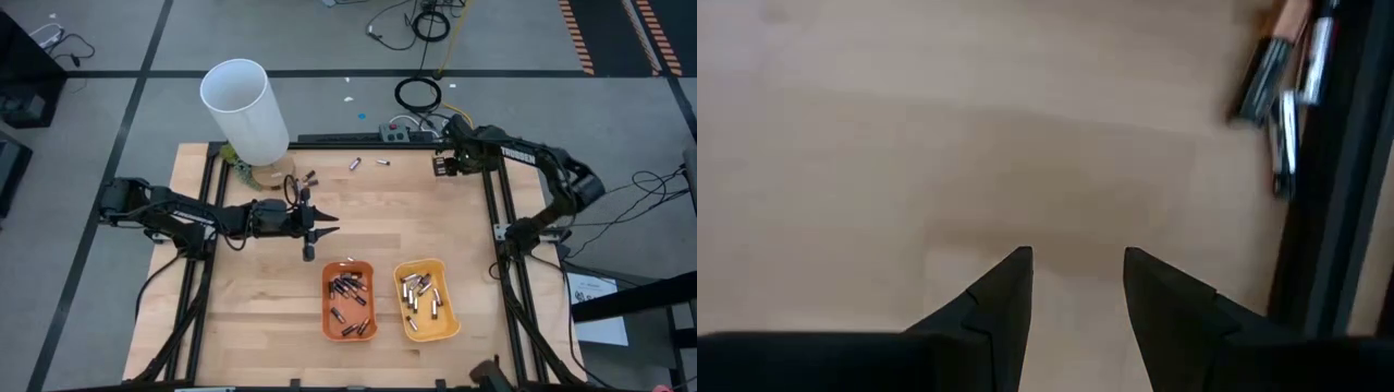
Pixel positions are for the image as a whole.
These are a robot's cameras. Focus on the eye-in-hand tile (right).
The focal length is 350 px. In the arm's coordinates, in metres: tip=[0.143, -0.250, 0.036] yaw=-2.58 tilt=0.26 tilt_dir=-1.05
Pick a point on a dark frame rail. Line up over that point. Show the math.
Dark frame rail: at (1339, 163)
Spot straight below the gripper: (1072, 231)
Gap right in the picture ≈ 0.102 m
Gap up in the picture ≈ 0.029 m
Picture right, in the arm's axes = (cos(yaw), sin(yaw)) = (cos(-2.58), sin(-2.58)) = (-0.846, -0.533)
Picture up, in the arm's axes = (-sin(yaw), cos(yaw)) = (0.533, -0.846)
Move = gap right * picture right + gap up * picture up = 0.102 * (-0.846, -0.533) + 0.029 * (0.533, -0.846) = (-0.071, -0.079) m
New position = tip + move = (0.143, -0.250) + (-0.071, -0.079) = (0.072, -0.329) m
Length of the move = sqrt((-0.071)^2 + (-0.079)^2) = 0.106 m
Lined up before the move (within 0.02 m)? 0.106 >= 0.02, so no
